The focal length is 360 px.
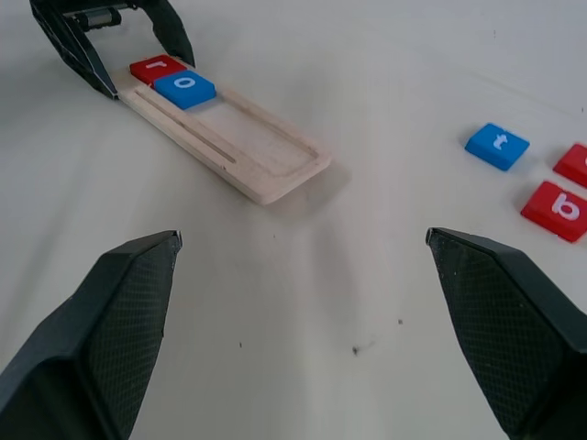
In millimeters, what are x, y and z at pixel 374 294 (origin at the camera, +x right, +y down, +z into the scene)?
(43, 37, 180)

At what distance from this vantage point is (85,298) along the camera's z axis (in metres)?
0.064

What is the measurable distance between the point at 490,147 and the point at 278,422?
0.219 m

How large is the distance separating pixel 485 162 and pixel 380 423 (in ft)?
0.625

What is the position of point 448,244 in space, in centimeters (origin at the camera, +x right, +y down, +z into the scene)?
(4.2, 0.6, 9.4)

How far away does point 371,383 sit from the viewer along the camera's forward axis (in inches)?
5.99

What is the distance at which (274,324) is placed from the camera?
0.166 metres

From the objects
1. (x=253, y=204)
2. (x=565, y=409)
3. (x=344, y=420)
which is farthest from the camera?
(x=253, y=204)

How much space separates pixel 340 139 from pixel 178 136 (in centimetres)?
10.9

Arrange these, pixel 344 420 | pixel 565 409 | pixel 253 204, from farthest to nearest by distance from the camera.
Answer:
pixel 253 204, pixel 344 420, pixel 565 409

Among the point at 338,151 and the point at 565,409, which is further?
the point at 338,151

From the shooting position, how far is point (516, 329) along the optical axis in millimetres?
66

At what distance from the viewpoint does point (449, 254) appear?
0.093 metres

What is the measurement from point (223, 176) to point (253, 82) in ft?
0.366

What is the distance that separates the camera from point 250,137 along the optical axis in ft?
0.781

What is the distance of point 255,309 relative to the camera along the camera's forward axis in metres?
0.170

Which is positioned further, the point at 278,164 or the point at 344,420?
the point at 278,164

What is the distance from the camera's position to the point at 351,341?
0.164 meters

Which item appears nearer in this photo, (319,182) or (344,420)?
(344,420)

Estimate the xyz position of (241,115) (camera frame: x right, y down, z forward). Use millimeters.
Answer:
(-32, -74, 253)

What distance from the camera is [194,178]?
218 mm

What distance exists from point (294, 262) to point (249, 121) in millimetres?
113

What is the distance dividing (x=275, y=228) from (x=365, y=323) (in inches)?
2.71
